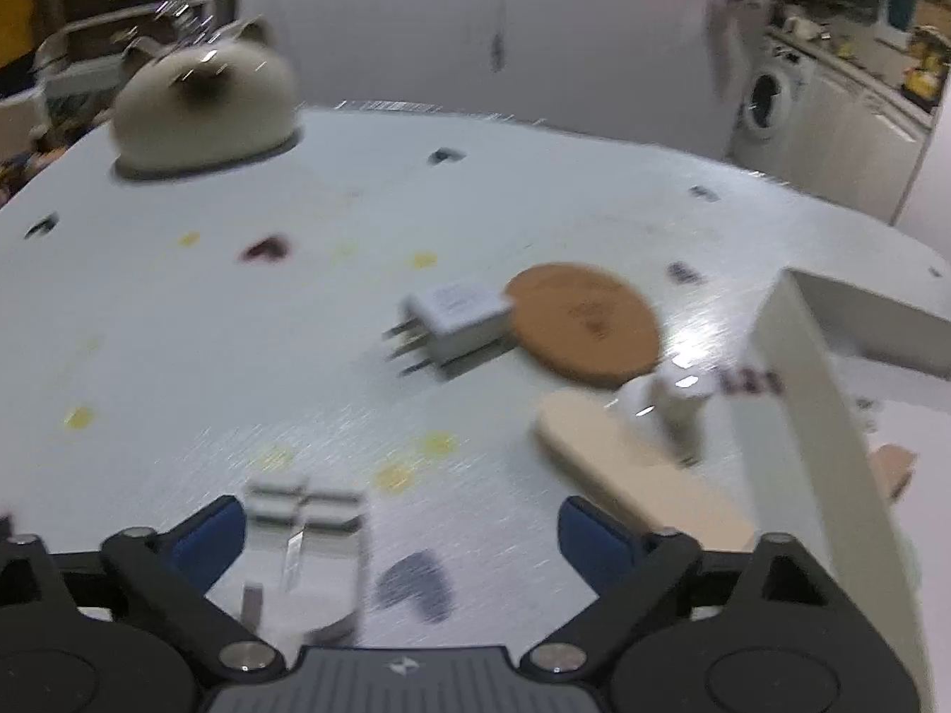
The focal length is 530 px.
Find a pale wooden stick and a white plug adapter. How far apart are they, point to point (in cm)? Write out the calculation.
Pale wooden stick: at (629, 473), depth: about 20.9 cm
White plug adapter: at (454, 317), depth: about 25.6 cm
Gap across the image: about 10.1 cm
Depth gap = 25.6 - 20.9 = 4.7 cm
Straight-line distance = sqrt(gap across the image^2 + depth gap^2) = sqrt(10.1^2 + 4.7^2) = 11.1 cm
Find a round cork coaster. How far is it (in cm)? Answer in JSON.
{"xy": [583, 324], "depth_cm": 28.0}
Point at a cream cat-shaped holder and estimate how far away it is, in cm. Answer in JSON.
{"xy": [205, 102], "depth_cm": 36.4}
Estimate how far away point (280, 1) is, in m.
0.892
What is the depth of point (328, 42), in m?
0.960
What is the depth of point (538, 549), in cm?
20.0
